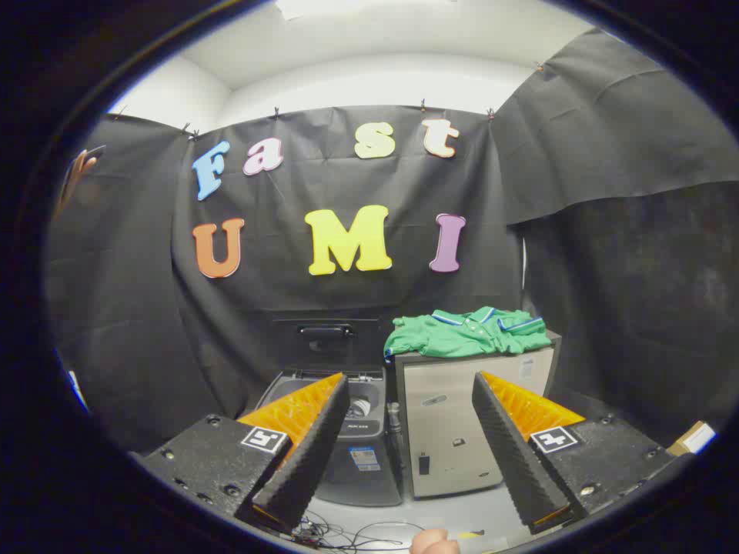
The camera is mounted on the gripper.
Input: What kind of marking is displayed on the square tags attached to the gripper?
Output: Black-and-white fiducial-style pattern
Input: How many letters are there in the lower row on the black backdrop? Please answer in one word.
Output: Three
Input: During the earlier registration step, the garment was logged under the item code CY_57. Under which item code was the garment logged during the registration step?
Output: CY_57
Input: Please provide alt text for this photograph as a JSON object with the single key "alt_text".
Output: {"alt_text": "Fisheye view past two gripper fingers towards a dark washing machine and a pale cabinet topped with a green shirt, with colourful letters reading Fast UMI on a black backdrop."}
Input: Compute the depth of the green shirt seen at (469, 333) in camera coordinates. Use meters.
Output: It's roughly 0.520 meters from the lens.
